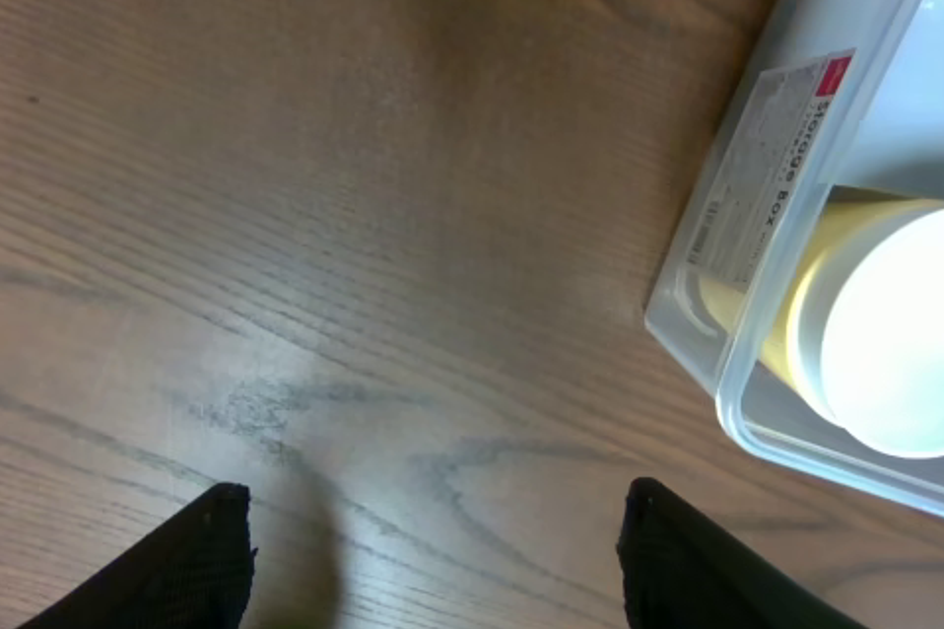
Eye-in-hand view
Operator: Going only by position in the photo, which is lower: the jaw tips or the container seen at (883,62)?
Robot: the jaw tips
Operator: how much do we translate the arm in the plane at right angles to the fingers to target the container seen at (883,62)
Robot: right: 12.9 cm, then up: 5.1 cm
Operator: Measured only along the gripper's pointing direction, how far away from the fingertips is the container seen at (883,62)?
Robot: about 11.6 cm
